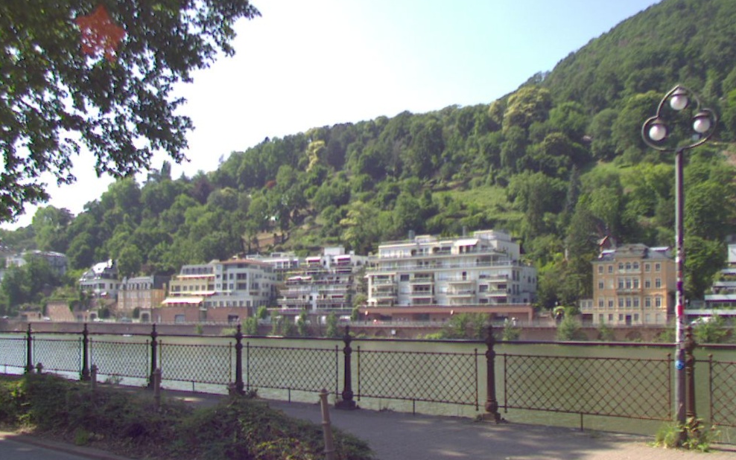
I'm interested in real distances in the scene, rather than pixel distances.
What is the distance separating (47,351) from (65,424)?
8.77m

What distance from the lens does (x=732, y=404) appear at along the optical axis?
28.3ft

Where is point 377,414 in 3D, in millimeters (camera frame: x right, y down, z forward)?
(135, 2731, 11183)

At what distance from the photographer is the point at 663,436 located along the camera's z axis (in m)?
9.03

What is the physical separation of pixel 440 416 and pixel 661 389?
3.17 m

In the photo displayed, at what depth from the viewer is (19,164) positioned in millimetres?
26160

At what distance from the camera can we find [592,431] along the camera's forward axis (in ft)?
30.9

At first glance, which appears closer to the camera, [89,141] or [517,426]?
[517,426]

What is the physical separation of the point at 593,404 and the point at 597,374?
37cm

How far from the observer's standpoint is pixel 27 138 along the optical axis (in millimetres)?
25183

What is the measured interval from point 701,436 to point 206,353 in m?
8.44

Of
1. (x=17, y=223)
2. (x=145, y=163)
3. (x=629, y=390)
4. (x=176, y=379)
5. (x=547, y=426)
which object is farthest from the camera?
(x=17, y=223)

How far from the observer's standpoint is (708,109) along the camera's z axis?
8.42 meters

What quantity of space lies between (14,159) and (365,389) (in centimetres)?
2026

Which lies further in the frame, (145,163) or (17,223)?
(17,223)

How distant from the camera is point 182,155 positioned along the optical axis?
22248mm

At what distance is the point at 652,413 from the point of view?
9.21 metres

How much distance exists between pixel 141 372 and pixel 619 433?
9.50m

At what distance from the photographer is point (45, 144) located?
28057mm

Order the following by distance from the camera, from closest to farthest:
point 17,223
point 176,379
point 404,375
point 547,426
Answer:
point 547,426
point 404,375
point 176,379
point 17,223

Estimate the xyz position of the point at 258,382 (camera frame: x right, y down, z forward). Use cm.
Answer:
(-195, 264, 1300)

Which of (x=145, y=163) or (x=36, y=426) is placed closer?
(x=36, y=426)

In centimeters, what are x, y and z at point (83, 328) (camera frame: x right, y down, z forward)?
(-641, 214, 1610)
